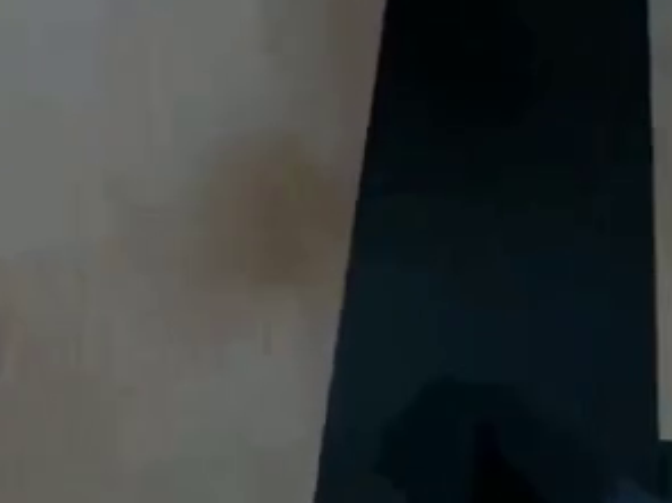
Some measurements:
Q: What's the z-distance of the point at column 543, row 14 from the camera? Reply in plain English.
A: The distance from the camera to the point at column 543, row 14 is 133 millimetres.
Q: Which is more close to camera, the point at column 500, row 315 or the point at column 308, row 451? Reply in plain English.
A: Between the point at column 500, row 315 and the point at column 308, row 451, the one that comes first in depth is the point at column 500, row 315.
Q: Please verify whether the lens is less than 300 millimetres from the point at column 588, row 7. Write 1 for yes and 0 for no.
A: 1
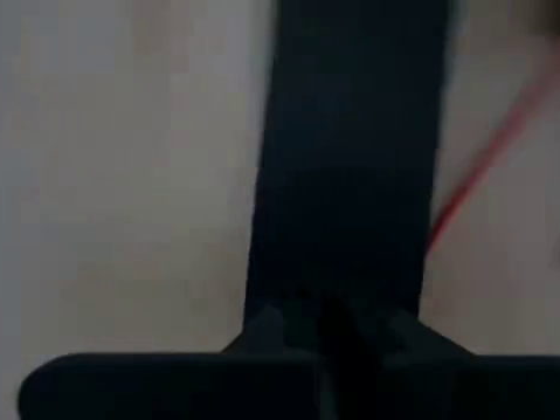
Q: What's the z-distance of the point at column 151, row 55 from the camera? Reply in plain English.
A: The distance from the camera to the point at column 151, row 55 is 101 millimetres.
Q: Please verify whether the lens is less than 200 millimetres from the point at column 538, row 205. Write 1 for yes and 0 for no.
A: 1
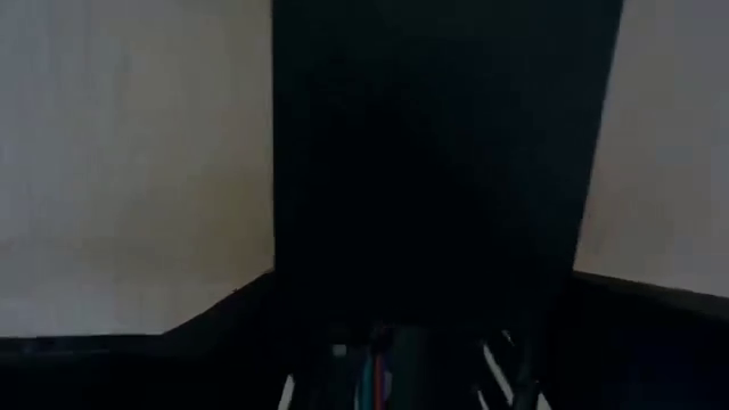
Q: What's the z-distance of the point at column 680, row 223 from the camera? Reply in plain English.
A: The distance from the camera to the point at column 680, row 223 is 112 millimetres.
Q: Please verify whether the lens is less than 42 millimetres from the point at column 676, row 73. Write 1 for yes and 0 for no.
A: 0
